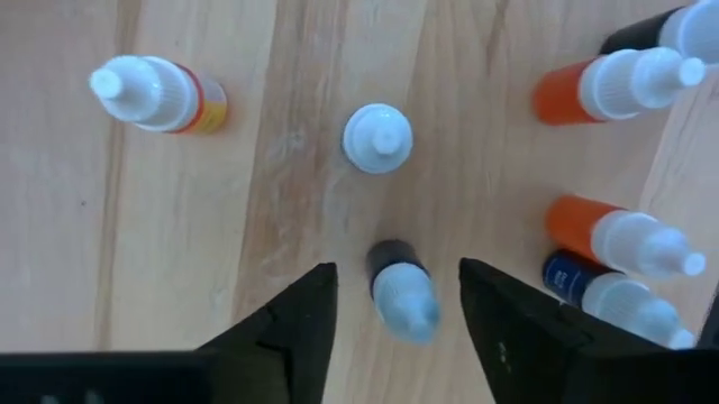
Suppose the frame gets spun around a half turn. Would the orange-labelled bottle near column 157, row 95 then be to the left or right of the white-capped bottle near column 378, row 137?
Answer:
Right
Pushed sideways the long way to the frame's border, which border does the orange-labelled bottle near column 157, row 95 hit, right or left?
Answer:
Right
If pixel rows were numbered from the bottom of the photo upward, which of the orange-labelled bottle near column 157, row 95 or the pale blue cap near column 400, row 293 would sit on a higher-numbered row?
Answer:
The orange-labelled bottle
